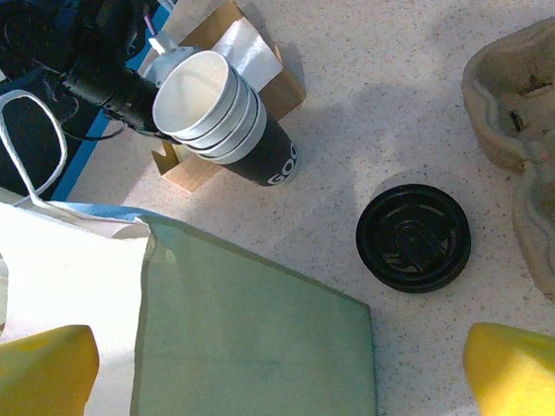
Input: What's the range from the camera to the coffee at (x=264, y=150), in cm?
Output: 39.4
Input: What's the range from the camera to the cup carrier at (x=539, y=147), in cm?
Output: 25.9
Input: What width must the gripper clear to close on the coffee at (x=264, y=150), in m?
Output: 0.080
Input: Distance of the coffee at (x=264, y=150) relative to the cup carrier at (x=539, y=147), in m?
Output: 0.233
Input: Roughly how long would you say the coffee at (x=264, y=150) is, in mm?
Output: 164
